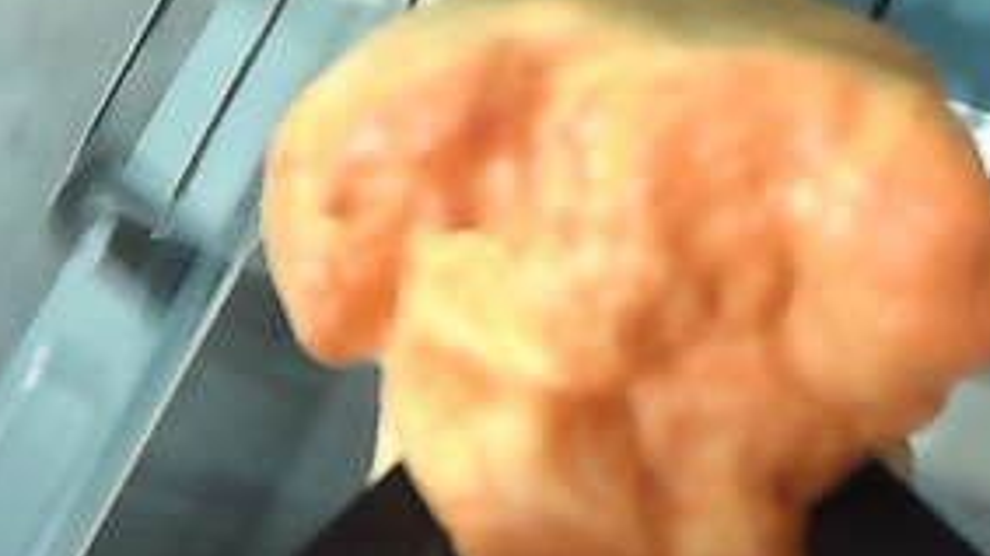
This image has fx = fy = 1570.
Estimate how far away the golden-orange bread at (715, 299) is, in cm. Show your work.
Physical size: about 3.7 cm
Edge pixels: (415, 473), (972, 151)
Size in the image = sqrt((972 - 415)^2 + (473 - 151)^2) = 643 px
Depth = focal length * physical size / size in the image = 1570 * 3.7 / 643 = 9.0 cm
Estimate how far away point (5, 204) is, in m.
0.351
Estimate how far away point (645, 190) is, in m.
0.087
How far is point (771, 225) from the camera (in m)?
0.089
